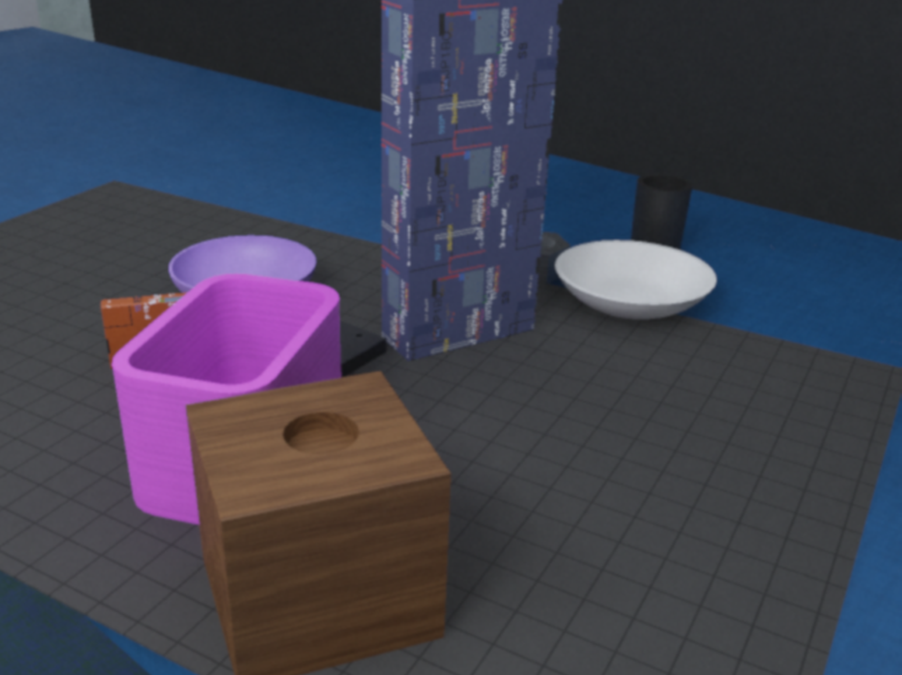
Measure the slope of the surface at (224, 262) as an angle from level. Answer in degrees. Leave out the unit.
47

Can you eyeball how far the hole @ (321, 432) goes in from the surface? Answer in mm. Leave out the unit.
7

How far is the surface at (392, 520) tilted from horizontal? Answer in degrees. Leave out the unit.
90

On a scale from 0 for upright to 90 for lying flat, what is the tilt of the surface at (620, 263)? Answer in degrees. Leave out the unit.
46

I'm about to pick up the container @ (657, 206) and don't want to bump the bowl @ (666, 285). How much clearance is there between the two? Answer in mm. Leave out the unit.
23

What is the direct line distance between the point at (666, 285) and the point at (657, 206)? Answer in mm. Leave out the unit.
61

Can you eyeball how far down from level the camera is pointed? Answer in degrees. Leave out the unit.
28

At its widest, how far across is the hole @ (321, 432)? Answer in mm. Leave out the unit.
26

